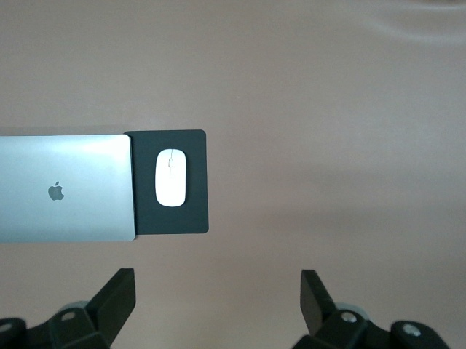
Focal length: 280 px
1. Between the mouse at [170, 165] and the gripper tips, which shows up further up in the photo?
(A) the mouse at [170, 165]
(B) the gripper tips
A
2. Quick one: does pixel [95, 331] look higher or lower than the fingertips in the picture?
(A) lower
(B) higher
A
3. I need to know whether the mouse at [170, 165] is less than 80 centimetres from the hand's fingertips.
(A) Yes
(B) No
A
